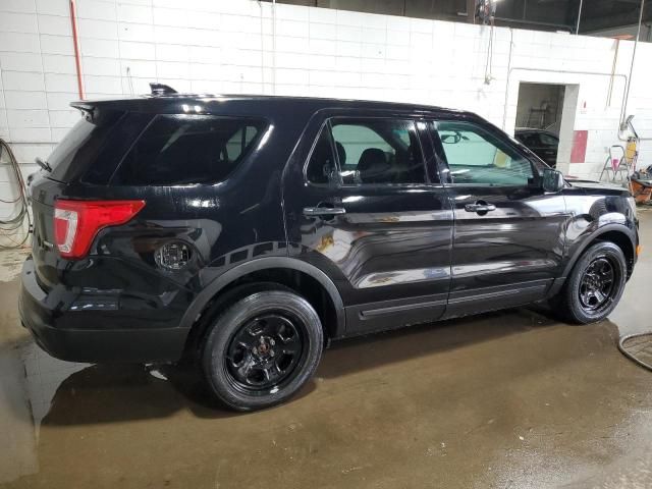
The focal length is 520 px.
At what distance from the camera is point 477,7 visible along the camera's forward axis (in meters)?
7.96

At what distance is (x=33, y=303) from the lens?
2518 mm

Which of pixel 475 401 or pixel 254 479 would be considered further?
pixel 475 401

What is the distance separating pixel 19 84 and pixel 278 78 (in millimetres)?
2999

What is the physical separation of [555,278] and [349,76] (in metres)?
4.48

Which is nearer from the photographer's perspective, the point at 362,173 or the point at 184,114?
the point at 184,114

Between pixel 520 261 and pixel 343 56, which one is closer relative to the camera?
pixel 520 261

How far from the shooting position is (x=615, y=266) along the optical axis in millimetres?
4113

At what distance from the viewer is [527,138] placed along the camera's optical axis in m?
11.1

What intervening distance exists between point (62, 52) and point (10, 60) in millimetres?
530

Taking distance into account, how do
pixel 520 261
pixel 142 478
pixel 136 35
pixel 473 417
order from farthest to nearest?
pixel 136 35
pixel 520 261
pixel 473 417
pixel 142 478

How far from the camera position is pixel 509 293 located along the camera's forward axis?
3.61 metres

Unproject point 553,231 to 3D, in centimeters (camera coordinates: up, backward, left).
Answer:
(9, -363, -160)

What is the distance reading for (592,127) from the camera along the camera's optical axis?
31.2 feet

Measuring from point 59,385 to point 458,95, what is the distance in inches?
270

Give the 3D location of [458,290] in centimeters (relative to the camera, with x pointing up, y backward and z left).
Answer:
(-30, -335, -86)

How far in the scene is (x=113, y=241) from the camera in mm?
2350

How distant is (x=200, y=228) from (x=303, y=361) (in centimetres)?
98

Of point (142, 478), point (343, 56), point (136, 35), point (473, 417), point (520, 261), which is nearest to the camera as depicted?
point (142, 478)

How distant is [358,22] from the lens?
7.07 m

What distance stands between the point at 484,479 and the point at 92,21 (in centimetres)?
600

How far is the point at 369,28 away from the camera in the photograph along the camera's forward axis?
7.14 m

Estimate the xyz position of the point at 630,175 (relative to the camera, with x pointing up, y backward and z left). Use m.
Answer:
(1.31, -9.88, -5.80)
